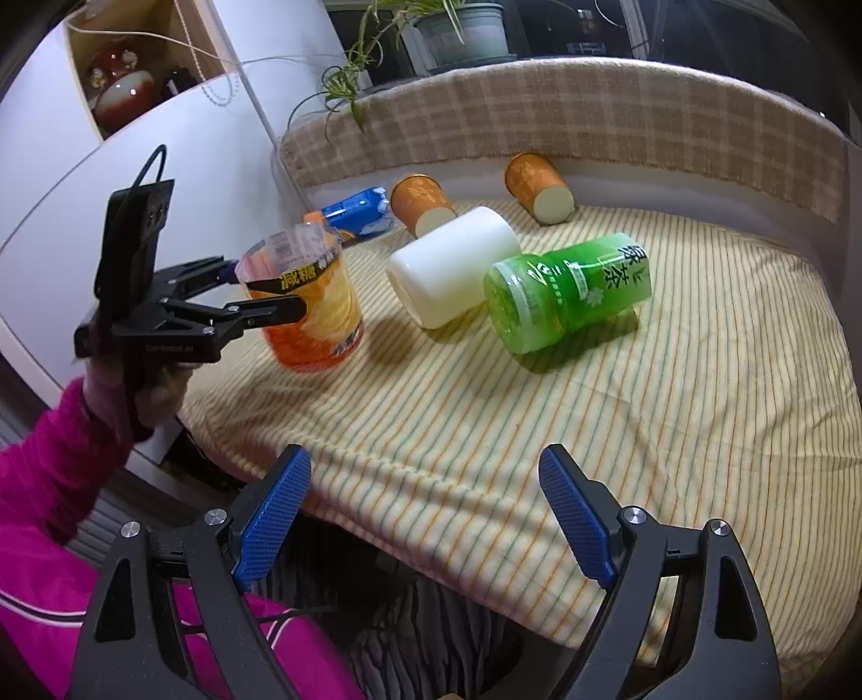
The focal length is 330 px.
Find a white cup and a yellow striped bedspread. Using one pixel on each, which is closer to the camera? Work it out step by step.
White cup: pixel (435, 275), depth ≈ 23.1 cm
Yellow striped bedspread: pixel (414, 457), depth ≈ 20.2 cm
Compare the depths: 20.2 < 23.1
Answer: yellow striped bedspread
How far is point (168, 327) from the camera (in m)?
0.149
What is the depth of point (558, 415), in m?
0.193
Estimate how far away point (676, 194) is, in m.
0.273
